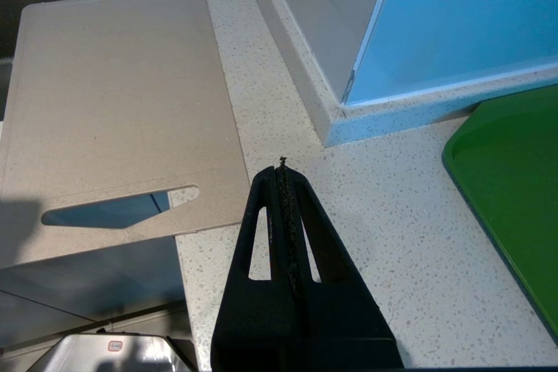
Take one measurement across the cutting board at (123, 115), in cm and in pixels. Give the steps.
True span: about 25.2 cm
Edge pixels: (1, 139), (228, 96)
Span in the image = sqrt((228 - 1)^2 + (139 - 96)^2) = 231 px
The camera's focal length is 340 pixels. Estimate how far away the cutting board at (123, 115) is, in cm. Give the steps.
Distance from the camera = focal length * true span / span in the image = 340 * 25.2 / 231 = 37.1 cm
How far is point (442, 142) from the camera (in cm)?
36.4
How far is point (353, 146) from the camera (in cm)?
36.2
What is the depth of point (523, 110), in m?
0.344
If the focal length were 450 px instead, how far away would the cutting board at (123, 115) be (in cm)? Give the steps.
Distance from the camera = focal length * true span / span in the image = 450 * 25.2 / 231 = 49.1 cm
